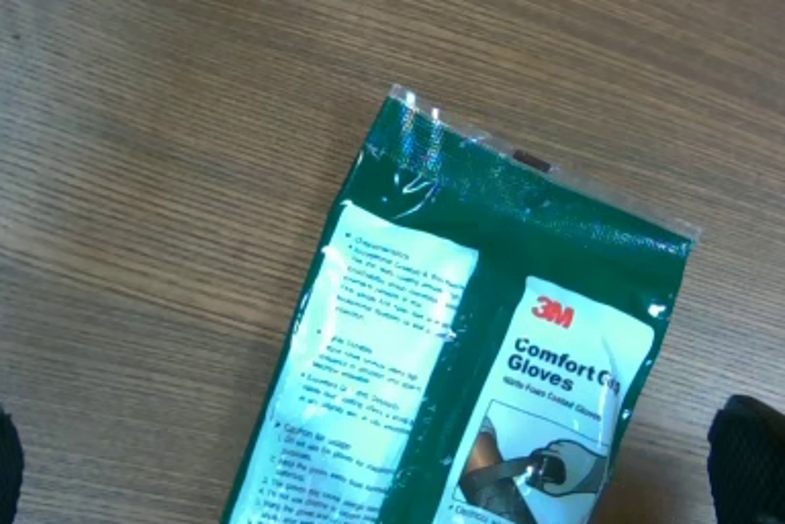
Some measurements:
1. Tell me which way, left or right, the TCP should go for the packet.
right
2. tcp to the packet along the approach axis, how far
12.3 cm
